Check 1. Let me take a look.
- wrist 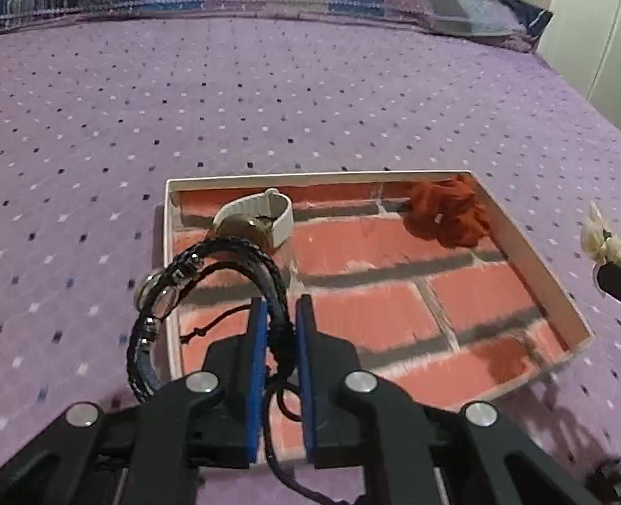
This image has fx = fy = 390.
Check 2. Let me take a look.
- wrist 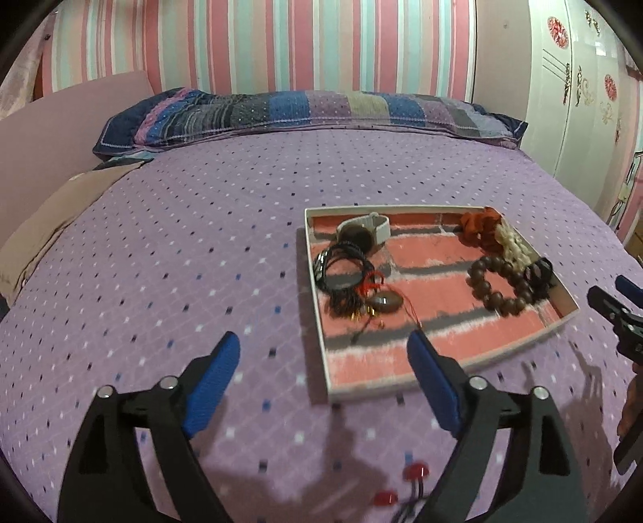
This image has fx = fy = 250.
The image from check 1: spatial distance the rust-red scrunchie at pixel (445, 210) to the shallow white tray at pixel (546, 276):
12.2 cm
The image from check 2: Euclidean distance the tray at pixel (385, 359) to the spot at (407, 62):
174.4 cm
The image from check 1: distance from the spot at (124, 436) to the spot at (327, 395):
4.2 cm
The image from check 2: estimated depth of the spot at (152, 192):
49.5 cm
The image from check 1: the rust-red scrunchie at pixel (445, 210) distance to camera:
35.9 cm
